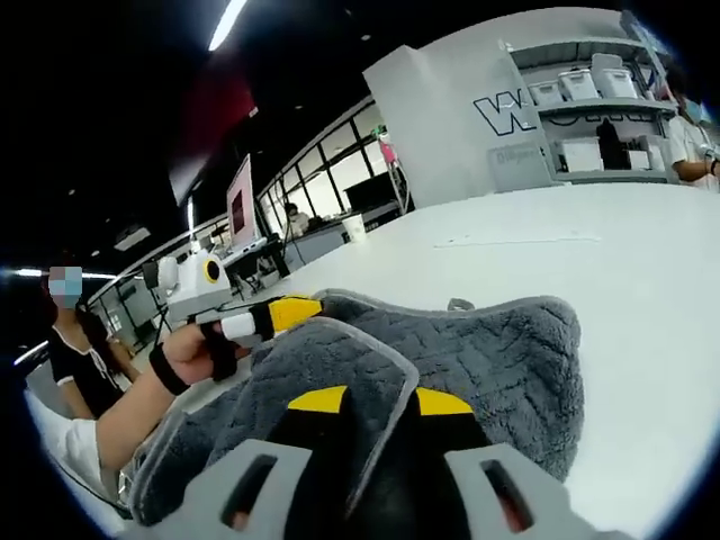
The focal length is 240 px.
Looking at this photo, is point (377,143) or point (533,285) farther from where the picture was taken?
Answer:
Probably point (377,143).
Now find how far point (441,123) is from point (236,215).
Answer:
roughly 2339 mm
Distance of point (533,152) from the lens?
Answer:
Looks like 1235 mm.
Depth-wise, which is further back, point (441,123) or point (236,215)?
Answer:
I think point (441,123).
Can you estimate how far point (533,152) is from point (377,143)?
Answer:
It's about 2704 mm.
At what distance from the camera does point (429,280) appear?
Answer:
It's about 301 mm away.
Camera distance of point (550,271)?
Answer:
Maybe 205 mm.
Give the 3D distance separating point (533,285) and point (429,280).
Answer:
Straight line: 135 mm.
